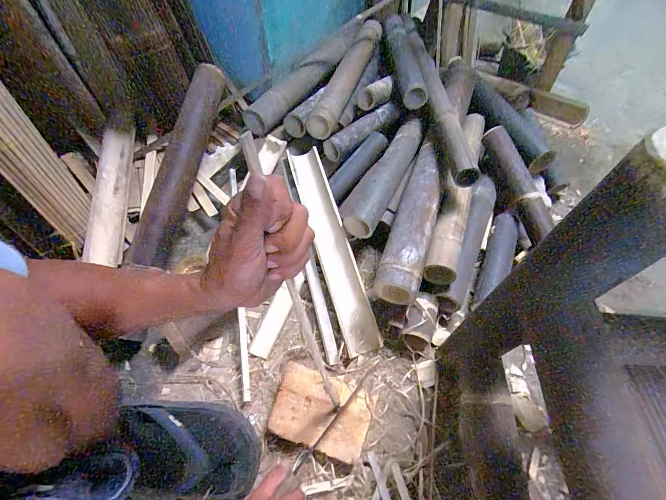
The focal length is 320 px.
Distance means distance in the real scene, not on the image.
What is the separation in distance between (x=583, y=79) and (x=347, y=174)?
2.876 feet

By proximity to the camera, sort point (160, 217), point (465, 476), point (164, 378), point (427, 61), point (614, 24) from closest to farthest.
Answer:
point (465, 476) → point (164, 378) → point (160, 217) → point (614, 24) → point (427, 61)

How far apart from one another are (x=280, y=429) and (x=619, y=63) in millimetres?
1379

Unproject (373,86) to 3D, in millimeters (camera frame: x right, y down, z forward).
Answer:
(113, -453, 872)

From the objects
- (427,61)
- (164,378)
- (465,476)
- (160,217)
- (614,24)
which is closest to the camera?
(465,476)

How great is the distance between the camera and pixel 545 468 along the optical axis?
0.54 m

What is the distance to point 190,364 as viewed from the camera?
23.50 inches

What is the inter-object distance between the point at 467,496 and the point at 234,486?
0.36 m

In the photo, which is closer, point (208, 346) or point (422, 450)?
point (422, 450)

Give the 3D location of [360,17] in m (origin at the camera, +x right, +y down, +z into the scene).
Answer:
(0.078, -0.653, 0.886)

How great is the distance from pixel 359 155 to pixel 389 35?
1.635 feet

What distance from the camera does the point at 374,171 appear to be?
2.680 feet

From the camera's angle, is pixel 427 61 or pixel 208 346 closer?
pixel 208 346

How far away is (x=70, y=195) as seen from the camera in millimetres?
623

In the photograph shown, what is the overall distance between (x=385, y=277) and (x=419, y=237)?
0.11m

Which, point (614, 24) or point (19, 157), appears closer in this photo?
point (19, 157)

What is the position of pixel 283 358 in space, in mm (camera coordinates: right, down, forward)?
(-97, 211, 613)

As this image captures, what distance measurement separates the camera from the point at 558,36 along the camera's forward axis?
37.74 inches

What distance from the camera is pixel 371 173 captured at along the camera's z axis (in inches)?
32.01

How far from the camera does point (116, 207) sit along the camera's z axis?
2.226 ft

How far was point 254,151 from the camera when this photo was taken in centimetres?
84.2

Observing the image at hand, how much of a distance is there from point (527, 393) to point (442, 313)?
0.675 ft

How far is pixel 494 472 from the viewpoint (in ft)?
1.57
